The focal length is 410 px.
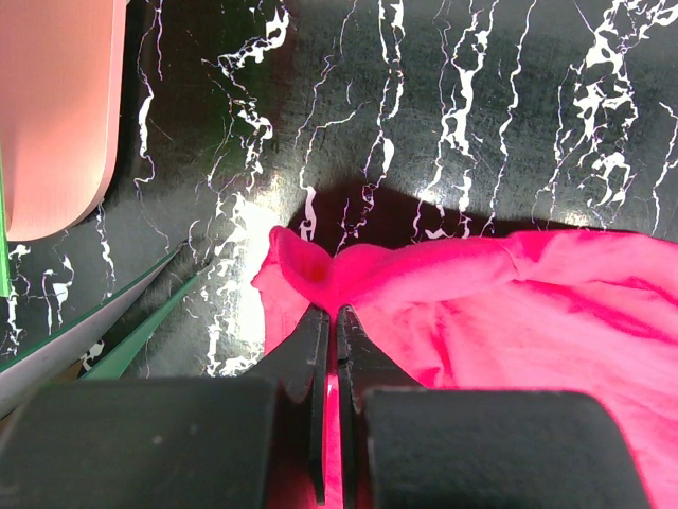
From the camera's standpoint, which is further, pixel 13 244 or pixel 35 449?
pixel 13 244

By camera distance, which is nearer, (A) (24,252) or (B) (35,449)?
(B) (35,449)

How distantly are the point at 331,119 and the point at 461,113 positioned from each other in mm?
102

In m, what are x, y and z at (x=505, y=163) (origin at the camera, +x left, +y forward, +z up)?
(-0.133, 0.331, 0.076)

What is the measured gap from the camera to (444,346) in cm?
35.1

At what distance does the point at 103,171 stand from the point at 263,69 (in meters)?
0.146

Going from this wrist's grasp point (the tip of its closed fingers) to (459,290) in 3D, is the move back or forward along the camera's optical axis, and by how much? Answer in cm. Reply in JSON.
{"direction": "forward", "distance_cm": 16.7}

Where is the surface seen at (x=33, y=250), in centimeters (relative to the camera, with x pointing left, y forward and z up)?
(27.3, 36.3, 0.7)

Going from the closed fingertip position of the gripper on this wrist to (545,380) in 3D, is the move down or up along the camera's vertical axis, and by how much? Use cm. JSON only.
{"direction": "down", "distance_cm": 8.4}

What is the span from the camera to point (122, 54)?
30.2 cm

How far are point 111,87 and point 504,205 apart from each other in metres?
0.319

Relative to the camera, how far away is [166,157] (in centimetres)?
33.7

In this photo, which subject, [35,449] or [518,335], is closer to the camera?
[35,449]

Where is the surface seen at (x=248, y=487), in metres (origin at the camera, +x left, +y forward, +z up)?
(0.007, 0.033, -0.018)

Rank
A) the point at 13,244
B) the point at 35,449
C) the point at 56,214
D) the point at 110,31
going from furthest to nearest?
the point at 13,244 → the point at 56,214 → the point at 110,31 → the point at 35,449

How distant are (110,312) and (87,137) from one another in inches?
5.83

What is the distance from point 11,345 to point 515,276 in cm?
46.1

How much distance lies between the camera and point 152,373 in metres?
0.395

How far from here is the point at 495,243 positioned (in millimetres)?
314

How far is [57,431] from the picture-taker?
32 mm

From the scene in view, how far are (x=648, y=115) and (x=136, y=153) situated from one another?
0.409 metres

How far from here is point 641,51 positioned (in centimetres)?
30.5

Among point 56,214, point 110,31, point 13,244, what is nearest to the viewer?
point 110,31

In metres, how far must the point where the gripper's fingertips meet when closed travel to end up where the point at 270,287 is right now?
0.213

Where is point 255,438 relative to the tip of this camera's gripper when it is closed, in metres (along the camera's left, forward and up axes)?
(0.005, -0.115, 0.004)

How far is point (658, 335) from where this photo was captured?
0.334 meters

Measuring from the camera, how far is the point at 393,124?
1.067ft
